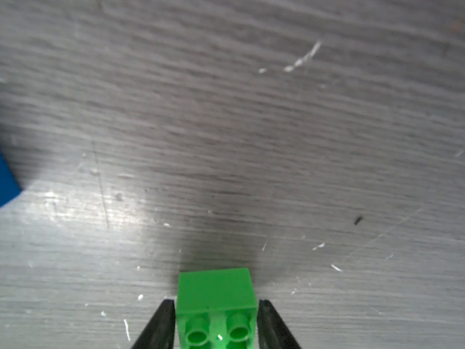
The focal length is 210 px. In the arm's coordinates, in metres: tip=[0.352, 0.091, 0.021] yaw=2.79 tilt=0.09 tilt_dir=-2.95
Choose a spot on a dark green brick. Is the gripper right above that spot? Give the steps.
Dark green brick: at (217, 309)
Going straight down, the gripper lands at: (224, 310)
Offset right in the picture ≈ -0.004 m
Offset up in the picture ≈ 0.008 m
Picture right, in the arm's axes = (cos(yaw), sin(yaw)) = (cos(2.79), sin(2.79)) = (-0.939, 0.344)
Picture up, in the arm's axes = (-sin(yaw), cos(yaw)) = (-0.344, -0.939)
Move = offset right · picture right + offset up · picture up = -0.004 · (-0.939, 0.344) + 0.008 · (-0.344, -0.939) = (0.001, -0.009) m
New position = tip + move = (0.352, 0.091) + (0.001, -0.009) = (0.353, 0.082) m
Distance to move = √(0.001² + (-0.009)²) = 0.009 m
Lined up (within 0.02 m)? 0.009 < 0.02, so yes
